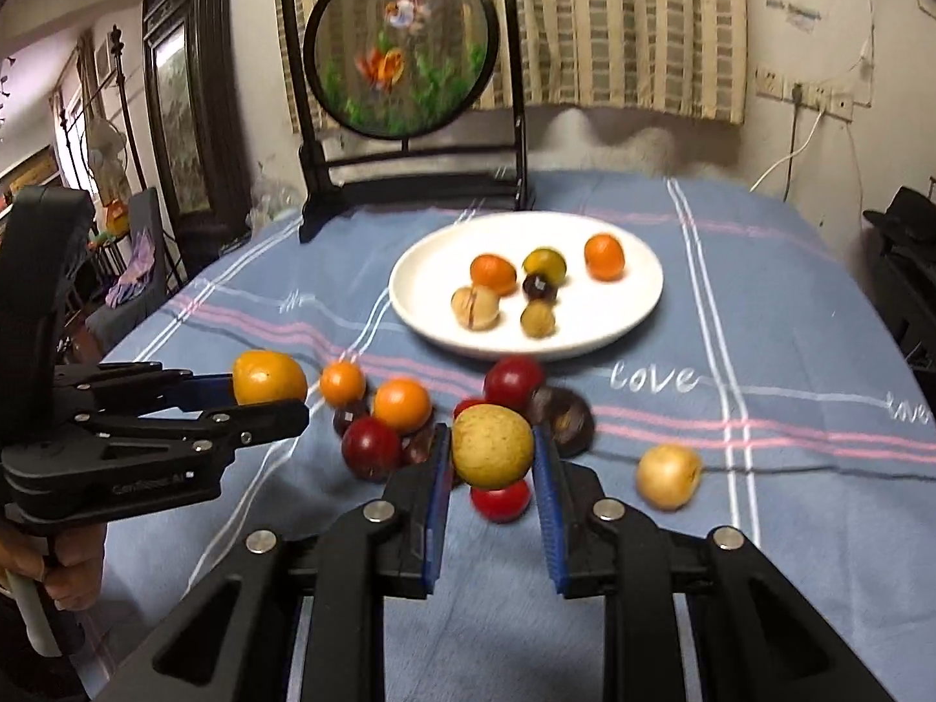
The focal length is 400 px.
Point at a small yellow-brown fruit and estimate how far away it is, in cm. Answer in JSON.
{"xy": [476, 305], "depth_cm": 32.5}
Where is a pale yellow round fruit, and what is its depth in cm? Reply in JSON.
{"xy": [670, 471], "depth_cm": 18.9}
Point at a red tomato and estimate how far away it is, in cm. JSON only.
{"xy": [501, 506], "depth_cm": 19.9}
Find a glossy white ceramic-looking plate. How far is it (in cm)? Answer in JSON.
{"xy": [595, 313], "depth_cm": 34.7}
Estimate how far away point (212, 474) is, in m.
0.103
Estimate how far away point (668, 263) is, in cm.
39.7
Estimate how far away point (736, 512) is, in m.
0.184
